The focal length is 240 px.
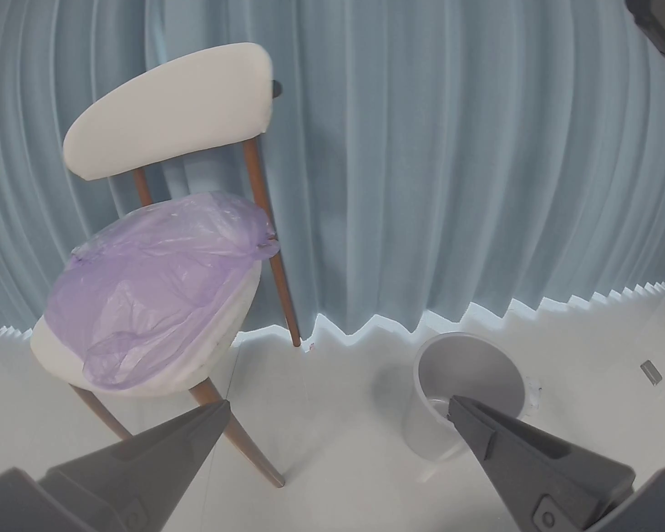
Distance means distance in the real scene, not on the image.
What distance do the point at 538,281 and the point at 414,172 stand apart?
2.265ft

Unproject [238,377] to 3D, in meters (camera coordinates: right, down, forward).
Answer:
(-0.291, 0.340, 0.648)

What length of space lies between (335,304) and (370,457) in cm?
44.1

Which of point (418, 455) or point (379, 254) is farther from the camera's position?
point (379, 254)

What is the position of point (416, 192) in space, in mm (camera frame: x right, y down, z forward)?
(205, -182, 552)

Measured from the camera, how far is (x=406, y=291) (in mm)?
685

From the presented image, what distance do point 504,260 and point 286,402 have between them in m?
0.814

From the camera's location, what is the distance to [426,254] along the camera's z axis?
23.15 inches

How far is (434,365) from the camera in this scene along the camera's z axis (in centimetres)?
48.8

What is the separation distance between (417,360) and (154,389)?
0.408m

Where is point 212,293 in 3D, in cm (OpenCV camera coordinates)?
(-12.6, 2.8, 23.1)

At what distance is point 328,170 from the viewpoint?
54.0 centimetres

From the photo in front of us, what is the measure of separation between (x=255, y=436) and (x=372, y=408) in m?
0.315

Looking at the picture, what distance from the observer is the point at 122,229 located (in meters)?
0.316

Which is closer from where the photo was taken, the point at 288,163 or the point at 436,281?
the point at 288,163

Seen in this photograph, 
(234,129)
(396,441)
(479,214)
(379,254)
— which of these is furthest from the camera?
(379,254)

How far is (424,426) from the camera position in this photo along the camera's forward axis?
0.360m

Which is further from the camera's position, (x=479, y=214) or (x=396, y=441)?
(x=479, y=214)

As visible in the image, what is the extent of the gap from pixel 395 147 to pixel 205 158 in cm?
45.3

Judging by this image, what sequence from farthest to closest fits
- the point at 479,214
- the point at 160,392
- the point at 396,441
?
1. the point at 479,214
2. the point at 396,441
3. the point at 160,392

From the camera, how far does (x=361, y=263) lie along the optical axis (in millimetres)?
641

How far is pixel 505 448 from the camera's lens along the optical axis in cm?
4.8

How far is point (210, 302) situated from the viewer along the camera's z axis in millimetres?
222
